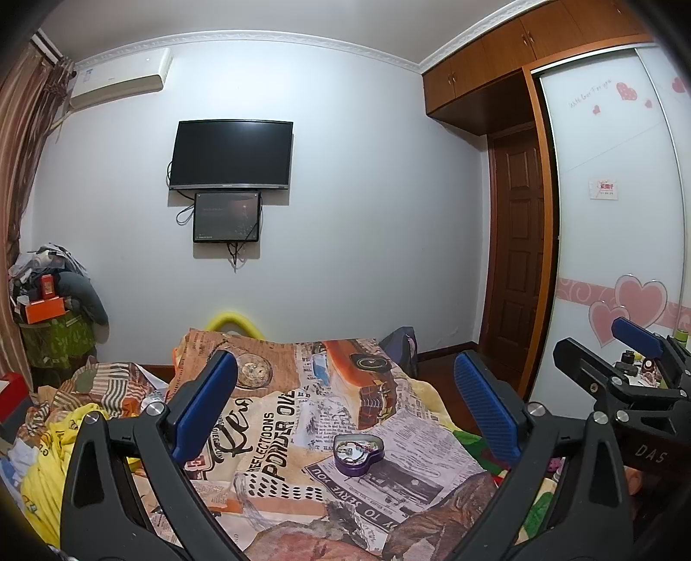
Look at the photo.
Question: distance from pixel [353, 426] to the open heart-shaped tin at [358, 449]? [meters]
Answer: 0.10 meters

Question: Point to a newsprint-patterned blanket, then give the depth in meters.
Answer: [267, 432], 0.48 meters

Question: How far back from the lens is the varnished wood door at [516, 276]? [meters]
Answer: 1.81 meters

